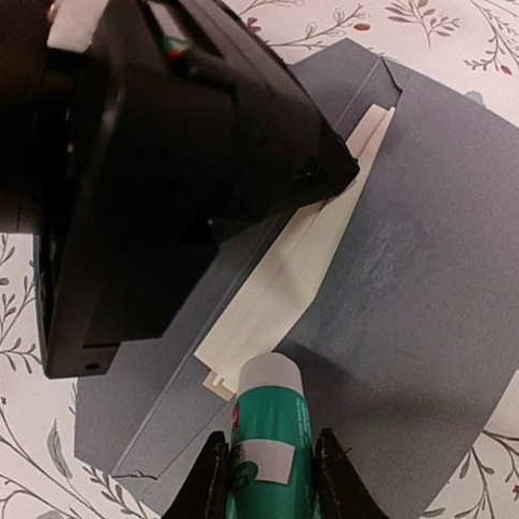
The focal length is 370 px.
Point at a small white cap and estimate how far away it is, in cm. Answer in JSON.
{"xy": [269, 368], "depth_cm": 11.0}
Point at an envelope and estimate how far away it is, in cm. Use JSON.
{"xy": [409, 343], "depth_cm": 12.3}
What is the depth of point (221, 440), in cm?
8.4
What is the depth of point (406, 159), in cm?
13.7
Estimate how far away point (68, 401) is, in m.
0.14
